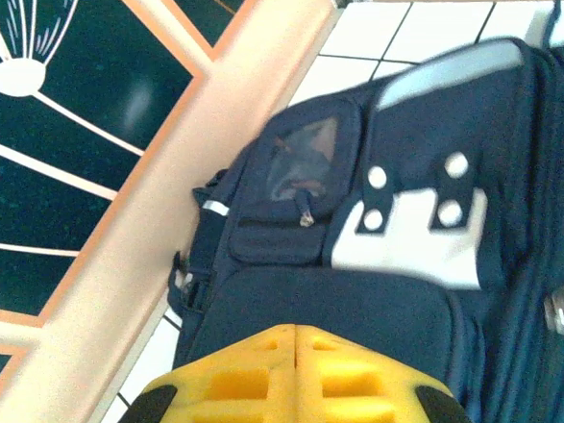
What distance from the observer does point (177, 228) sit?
0.485 meters

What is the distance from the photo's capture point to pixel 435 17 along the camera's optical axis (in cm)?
45.6

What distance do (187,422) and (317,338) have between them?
3.5cm

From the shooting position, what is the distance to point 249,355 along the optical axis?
0.246 feet

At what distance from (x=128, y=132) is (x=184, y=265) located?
175mm

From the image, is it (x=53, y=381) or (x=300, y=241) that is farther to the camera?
(x=53, y=381)

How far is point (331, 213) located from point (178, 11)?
27.3 centimetres

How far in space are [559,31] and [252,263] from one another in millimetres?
385

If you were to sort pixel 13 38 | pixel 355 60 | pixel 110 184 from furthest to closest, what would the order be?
pixel 355 60
pixel 110 184
pixel 13 38

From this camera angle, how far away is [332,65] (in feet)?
1.650

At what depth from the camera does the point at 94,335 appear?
0.444m

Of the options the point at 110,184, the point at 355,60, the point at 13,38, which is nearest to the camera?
the point at 13,38

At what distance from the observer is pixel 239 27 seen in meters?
0.464

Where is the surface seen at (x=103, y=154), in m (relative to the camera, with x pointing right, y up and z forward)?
(-0.183, 0.059, 0.389)

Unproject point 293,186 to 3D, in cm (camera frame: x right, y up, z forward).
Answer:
(1.1, 2.5, 37.7)

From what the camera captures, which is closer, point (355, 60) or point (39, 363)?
point (39, 363)

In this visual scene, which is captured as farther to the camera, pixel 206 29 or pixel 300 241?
pixel 206 29

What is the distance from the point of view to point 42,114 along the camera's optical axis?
1.110 ft

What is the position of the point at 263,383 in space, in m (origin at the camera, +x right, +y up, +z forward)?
(-0.003, -0.032, 0.072)

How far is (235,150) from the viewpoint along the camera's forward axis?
0.518 m

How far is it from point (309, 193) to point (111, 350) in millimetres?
320

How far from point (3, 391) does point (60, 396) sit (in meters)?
0.062

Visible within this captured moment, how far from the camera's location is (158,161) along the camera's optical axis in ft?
1.437
